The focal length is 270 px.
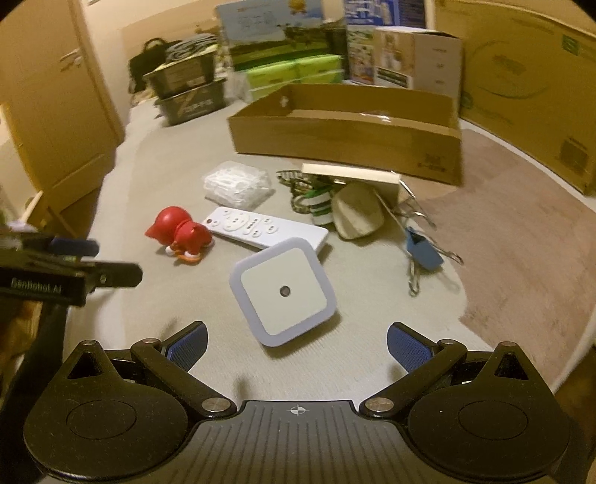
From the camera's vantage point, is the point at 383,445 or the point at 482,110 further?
the point at 482,110

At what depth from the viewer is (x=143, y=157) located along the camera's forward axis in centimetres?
51.1

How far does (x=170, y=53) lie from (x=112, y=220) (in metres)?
1.139

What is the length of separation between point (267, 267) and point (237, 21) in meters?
0.665

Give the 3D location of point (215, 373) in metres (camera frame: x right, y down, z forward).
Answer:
(-0.061, 0.087, 0.189)

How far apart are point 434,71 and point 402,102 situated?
94mm

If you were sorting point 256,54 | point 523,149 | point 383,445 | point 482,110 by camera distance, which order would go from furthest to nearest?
point 256,54 > point 482,110 > point 523,149 > point 383,445

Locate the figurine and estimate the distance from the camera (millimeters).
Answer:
(178,232), 260 millimeters

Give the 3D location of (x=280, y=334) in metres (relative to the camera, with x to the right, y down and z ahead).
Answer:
(-0.012, 0.052, 0.184)

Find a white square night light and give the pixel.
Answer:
[284, 290]

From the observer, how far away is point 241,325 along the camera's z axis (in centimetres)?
21.6

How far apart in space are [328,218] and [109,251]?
28.2cm

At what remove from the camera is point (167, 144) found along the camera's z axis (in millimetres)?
531

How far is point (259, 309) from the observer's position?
0.599ft

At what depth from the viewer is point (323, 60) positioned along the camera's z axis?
583 mm

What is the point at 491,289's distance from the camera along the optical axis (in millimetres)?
202

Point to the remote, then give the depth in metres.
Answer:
[266,227], 0.268 metres

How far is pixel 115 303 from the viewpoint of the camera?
0.246 meters

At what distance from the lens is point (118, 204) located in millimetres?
389

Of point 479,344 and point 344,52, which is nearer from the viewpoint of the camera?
point 479,344
